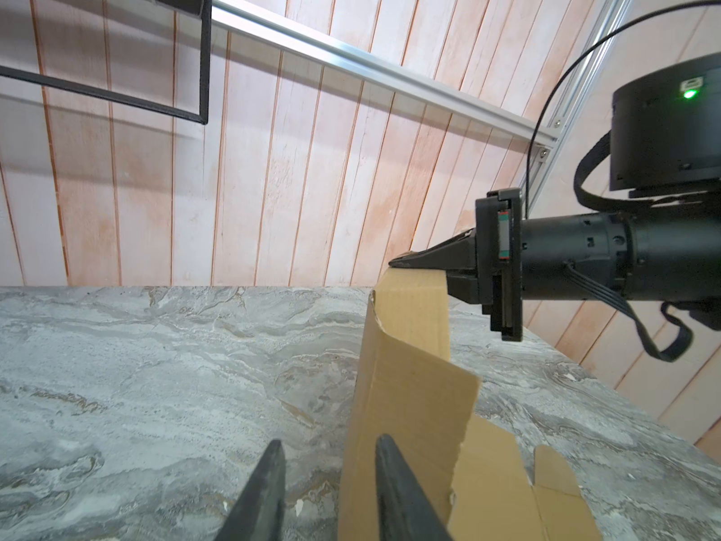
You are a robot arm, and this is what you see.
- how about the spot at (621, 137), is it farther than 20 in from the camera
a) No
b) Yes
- a
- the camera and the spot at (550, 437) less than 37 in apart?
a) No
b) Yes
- b
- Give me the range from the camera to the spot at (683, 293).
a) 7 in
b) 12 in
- a
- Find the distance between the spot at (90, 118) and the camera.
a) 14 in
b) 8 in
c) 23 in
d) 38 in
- a
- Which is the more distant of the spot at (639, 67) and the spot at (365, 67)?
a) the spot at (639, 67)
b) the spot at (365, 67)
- a
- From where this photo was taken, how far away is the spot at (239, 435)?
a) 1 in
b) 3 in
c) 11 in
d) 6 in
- c
